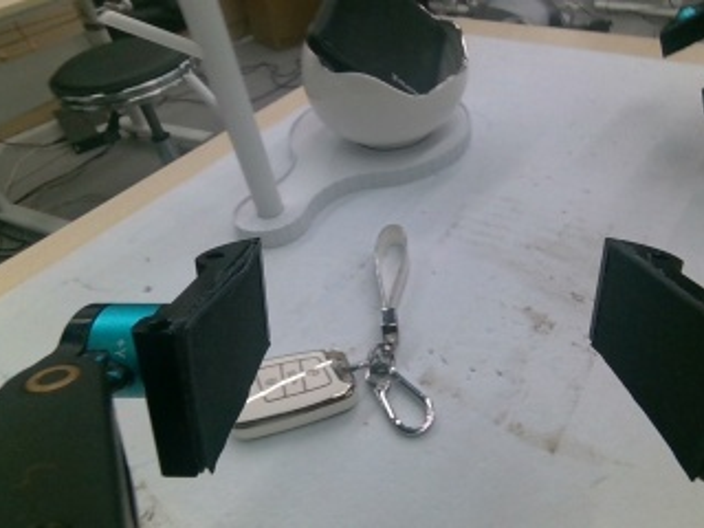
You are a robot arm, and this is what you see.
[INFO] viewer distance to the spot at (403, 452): 23 cm
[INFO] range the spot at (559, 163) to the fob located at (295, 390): 28 cm
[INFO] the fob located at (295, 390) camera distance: 24 cm
